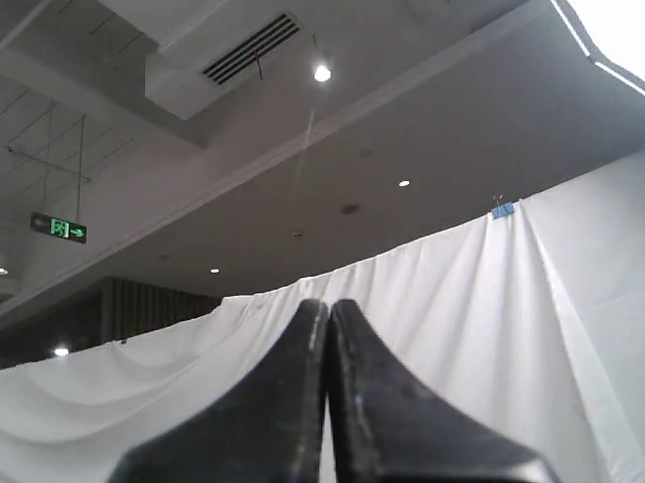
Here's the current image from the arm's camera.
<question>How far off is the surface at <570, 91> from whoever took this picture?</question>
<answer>Depth: 2.26 metres.</answer>
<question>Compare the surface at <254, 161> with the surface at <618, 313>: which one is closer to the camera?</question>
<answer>Should be the surface at <618, 313>.</answer>
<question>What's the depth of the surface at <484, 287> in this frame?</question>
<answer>Depth: 0.88 metres.</answer>
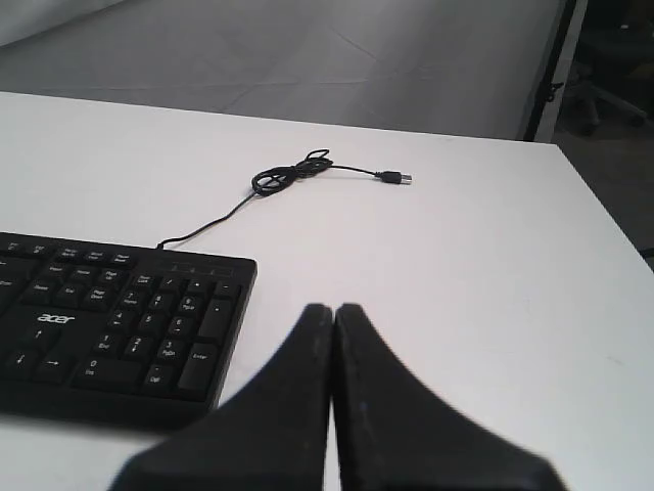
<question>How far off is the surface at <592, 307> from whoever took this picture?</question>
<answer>Depth: 0.39 metres.</answer>
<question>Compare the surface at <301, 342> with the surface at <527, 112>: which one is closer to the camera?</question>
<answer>Should be the surface at <301, 342>.</answer>
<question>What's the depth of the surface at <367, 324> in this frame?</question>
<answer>Depth: 0.10 metres.</answer>
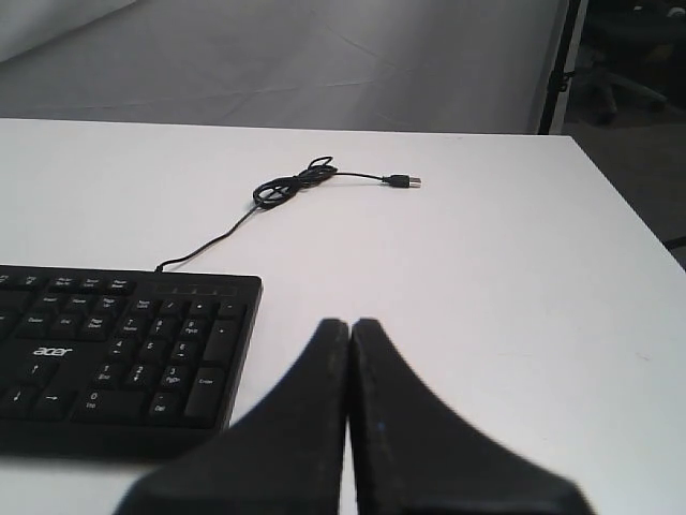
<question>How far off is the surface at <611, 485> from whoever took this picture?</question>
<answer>Depth: 0.27 metres.</answer>
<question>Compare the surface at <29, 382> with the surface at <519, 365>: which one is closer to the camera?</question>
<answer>Should be the surface at <29, 382>.</answer>
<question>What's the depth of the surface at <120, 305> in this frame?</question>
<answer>Depth: 0.32 metres.</answer>
